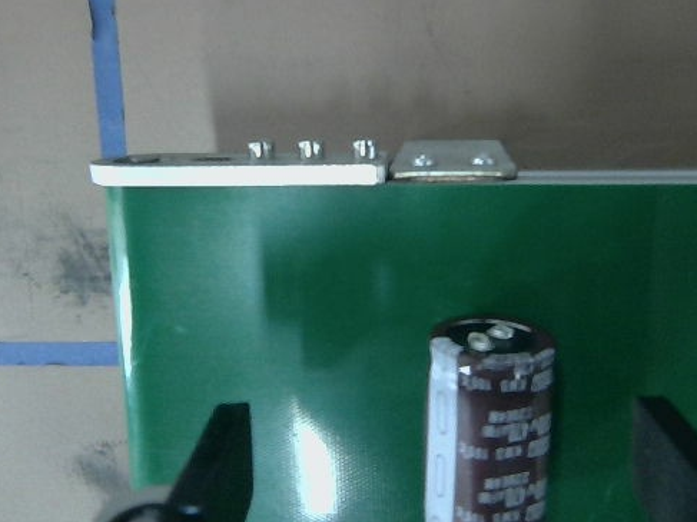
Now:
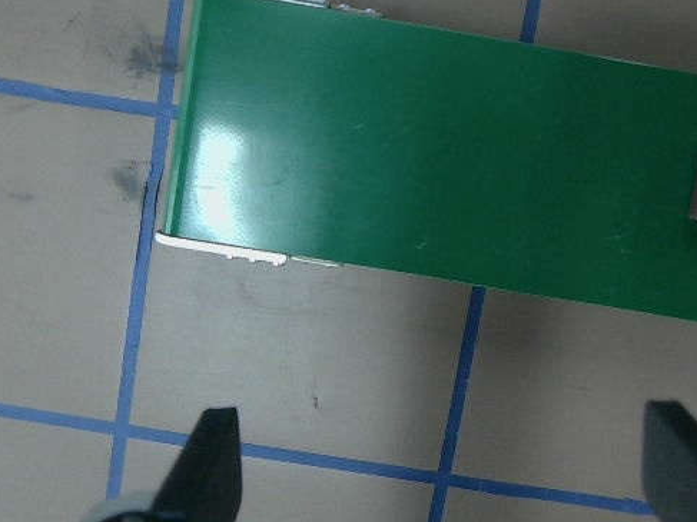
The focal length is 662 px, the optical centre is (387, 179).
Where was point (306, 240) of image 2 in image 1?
out of view
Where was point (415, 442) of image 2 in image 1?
out of view
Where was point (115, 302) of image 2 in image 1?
out of view
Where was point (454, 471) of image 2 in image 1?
out of view
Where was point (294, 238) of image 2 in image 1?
out of view
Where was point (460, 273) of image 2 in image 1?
out of view
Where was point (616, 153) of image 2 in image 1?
out of view
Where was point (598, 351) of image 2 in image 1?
out of view
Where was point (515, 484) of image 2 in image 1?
out of view
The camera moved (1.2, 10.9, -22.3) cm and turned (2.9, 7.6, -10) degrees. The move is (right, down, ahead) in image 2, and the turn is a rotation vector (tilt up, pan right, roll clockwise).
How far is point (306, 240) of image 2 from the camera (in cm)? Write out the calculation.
Match in image 1: out of view, so can't triangulate
Depth ~ 40.6 cm
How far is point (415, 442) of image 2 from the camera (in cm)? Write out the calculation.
Match in image 1: out of view, so can't triangulate
Depth ~ 49.2 cm
